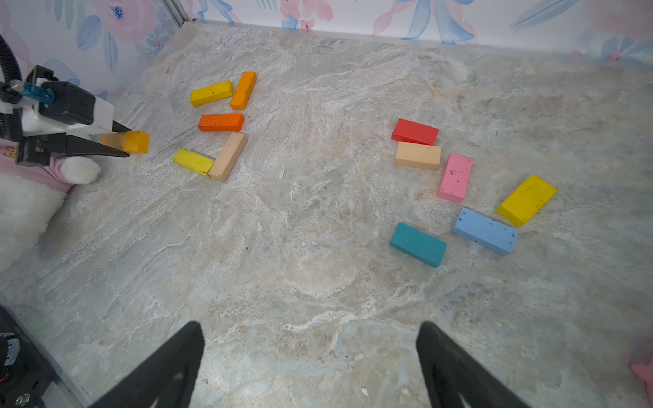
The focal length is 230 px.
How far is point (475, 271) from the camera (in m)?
0.273
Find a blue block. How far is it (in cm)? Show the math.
Location: (411, 241)
Edge pixels: (413, 256), (424, 233)
Apparent size = √((424 - 413)² + (256 - 233)²) = 25 px
True size ≈ 3.2 cm
Depth = focal length × true size / apparent size = 230 × 3.2 / 25 = 29.4 cm
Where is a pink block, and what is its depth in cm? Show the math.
Location: (452, 190)
Edge pixels: (449, 200), (462, 156)
Apparent size = √((462 - 449)² + (200 - 156)²) = 46 px
True size ≈ 6.4 cm
Depth = focal length × true size / apparent size = 230 × 6.4 / 46 = 32.0 cm
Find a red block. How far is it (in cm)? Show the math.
Location: (411, 132)
Edge pixels: (394, 128), (435, 139)
Apparent size = √((435 - 394)² + (139 - 128)²) = 42 px
True size ≈ 6.1 cm
Depth = focal length × true size / apparent size = 230 × 6.1 / 42 = 33.4 cm
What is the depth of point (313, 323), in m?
0.285
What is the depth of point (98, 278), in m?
0.372
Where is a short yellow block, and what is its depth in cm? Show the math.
Location: (536, 191)
Edge pixels: (507, 219), (545, 181)
Apparent size = √((545 - 507)² + (219 - 181)²) = 54 px
True size ≈ 6.5 cm
Depth = focal length × true size / apparent size = 230 × 6.5 / 54 = 27.7 cm
